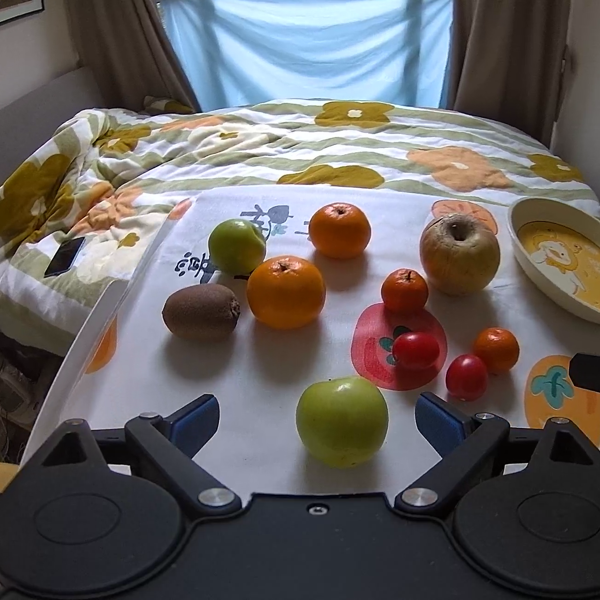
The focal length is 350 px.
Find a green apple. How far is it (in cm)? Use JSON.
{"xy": [340, 415], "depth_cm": 18.1}
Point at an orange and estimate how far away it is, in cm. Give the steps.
Pixel: (286, 292)
Endpoints: (246, 292), (325, 292)
Size in the image = 325 - 246 = 79 px
True size ~ 5.9 cm
Depth = focal length * true size / size in the image = 350 * 5.9 / 79 = 26.1 cm
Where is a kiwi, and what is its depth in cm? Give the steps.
Pixel: (199, 313)
Endpoints: (201, 284), (201, 341)
Size in the image = 341 - 284 = 57 px
True size ~ 4.5 cm
Depth = focal length * true size / size in the image = 350 * 4.5 / 57 = 27.6 cm
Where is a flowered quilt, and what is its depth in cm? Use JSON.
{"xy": [112, 173], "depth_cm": 85.6}
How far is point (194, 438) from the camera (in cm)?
12.2
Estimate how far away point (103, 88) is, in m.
1.137
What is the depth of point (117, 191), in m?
0.844
